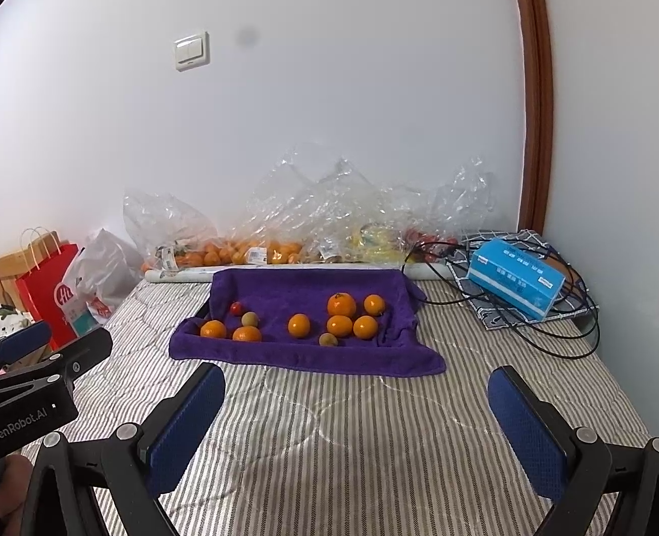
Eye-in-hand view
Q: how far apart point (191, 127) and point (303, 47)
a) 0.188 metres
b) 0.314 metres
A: b
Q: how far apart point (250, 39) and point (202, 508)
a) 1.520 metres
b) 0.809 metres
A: b
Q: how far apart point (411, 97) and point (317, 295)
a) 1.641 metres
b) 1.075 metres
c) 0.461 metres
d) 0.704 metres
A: c
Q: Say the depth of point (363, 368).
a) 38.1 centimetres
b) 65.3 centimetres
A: a
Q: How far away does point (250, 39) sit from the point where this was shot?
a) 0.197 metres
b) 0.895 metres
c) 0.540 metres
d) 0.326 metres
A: c
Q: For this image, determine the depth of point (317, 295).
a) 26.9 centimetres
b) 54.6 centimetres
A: b
